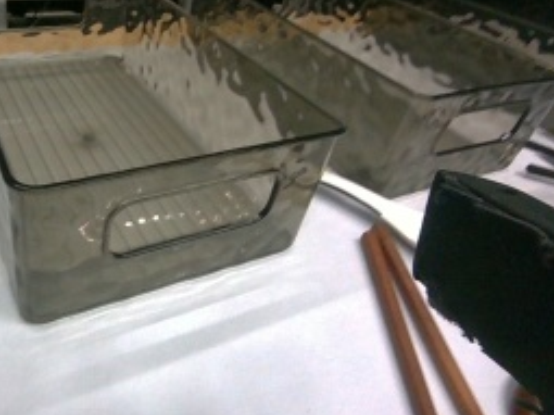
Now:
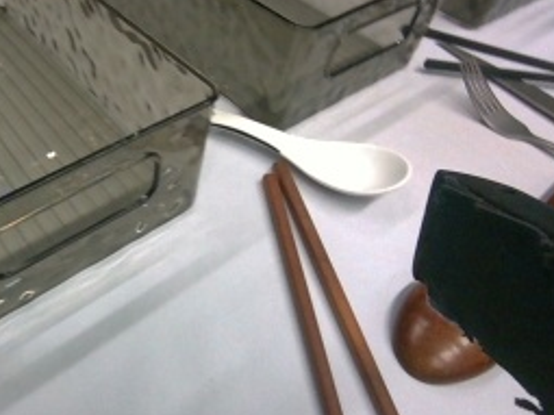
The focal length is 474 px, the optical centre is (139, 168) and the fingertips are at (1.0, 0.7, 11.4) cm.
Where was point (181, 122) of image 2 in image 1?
[304, 146]
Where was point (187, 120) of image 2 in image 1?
[310, 146]
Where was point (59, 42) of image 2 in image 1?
[172, 89]
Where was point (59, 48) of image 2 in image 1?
[171, 95]
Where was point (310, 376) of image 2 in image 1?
out of view
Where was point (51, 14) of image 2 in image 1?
[170, 63]
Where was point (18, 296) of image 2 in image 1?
[120, 286]
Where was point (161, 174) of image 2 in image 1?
[278, 196]
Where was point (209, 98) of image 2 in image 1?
[334, 131]
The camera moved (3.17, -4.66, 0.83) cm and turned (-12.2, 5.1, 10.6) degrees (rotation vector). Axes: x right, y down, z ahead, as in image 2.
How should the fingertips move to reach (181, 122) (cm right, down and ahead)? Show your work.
Match in image 1: (304, 146)
Lens distortion: small
With the camera's turn undone = (304, 146) rotated by (12.2, -5.1, -10.6) degrees = (247, 18)
Shift in y = 18 - 122 = -104 px
Pixels from centre = 18 - 168 = -150 px
Depth = (focal length · move down - pixels from centre · move ahead) / shift = (474 · (-4.66) - (-150) · 0.83) / (-104) = (-2208.84 - (-124.5)) / (-104) = -2084.34 / (-104) = 20.0 cm
Right of the camera = (x - centre x) · depth / focal length = (181 - 139) · 20.0 / 474 = 1.8 cm
Down from the camera = (y - centre y) · depth / focal length = (122 - 168) · 20.0 / 474 = -1.9 cm
Offset = (right, down, depth) - fingertips = (1.8, -1.9, 20.0) - (1.0, 0.7, 11.4) = (0.8, -2.6, 8.6) cm
Between the fingers? no
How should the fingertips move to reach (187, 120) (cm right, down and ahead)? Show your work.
Match in image 1: (310, 146)
Lens distortion: small
With the camera's turn undone = (310, 146) rotated by (12.2, -5.1, -10.6) degrees = (253, 17)
Shift in y = 17 - 120 = -103 px
Pixels from centre = 17 - 168 = -151 px
Depth = (focal length · move down - pixels from centre · move ahead) / shift = (474 · (-4.66) - (-151) · 0.83) / (-103) = (-2208.84 - (-125.33)) / (-103) = -2083.51 / (-103) = 20.2 cm
Right of the camera = (x - centre x) · depth / focal length = (187 - 139) · 20.2 / 474 = 2.0 cm
Down from the camera = (y - centre y) · depth / focal length = (120 - 168) · 20.2 / 474 = -2.0 cm
Offset = (right, down, depth) - fingertips = (2.0, -2.0, 20.2) - (1.0, 0.7, 11.4) = (1.0, -2.7, 8.8) cm
Between the fingers? no
